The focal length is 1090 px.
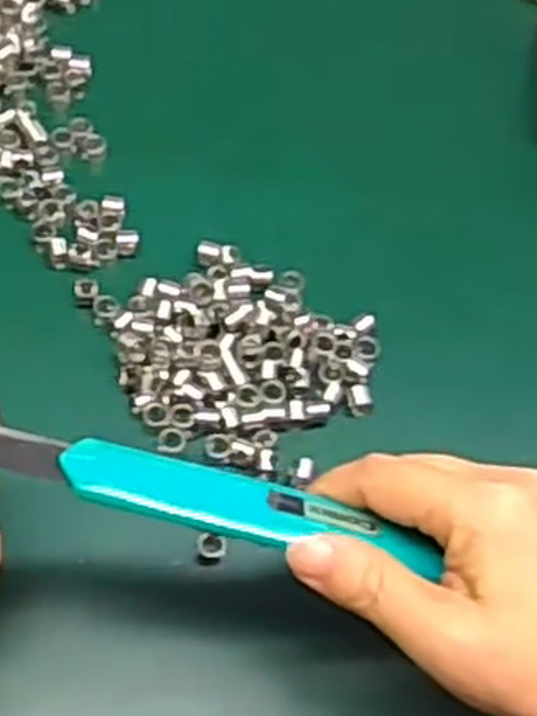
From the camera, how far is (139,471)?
0.319 m

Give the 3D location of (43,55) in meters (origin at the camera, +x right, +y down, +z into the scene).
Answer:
(-0.104, -0.137, 0.518)

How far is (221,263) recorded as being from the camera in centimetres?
46.2

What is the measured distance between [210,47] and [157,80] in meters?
0.040

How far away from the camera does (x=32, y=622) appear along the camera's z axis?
38.1 cm

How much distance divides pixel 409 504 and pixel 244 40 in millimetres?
321

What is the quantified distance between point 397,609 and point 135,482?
3.30 inches

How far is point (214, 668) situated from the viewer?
0.374 metres

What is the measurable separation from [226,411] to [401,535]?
115 millimetres

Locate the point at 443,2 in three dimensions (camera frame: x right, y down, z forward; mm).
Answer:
(87, -176, 585)

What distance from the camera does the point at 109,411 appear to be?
1.387 feet

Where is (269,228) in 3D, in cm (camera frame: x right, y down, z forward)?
(0.0, -5.6, 49.7)

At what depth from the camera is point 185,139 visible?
512 millimetres

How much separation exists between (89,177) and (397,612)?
0.873 ft

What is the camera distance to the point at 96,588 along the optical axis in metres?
0.392

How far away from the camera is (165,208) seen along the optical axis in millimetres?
484

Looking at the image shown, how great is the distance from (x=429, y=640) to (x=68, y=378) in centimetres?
19.6

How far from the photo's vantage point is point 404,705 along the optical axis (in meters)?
0.365
